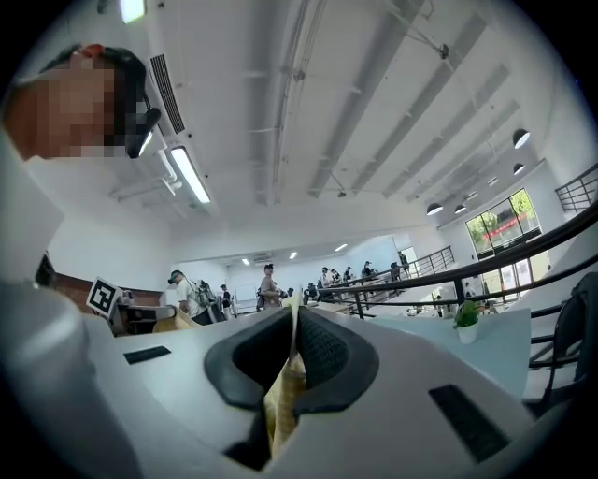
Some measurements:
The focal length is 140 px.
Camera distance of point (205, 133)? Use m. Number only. 1.61
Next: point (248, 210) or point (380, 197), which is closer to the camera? point (248, 210)
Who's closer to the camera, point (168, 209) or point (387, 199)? point (168, 209)
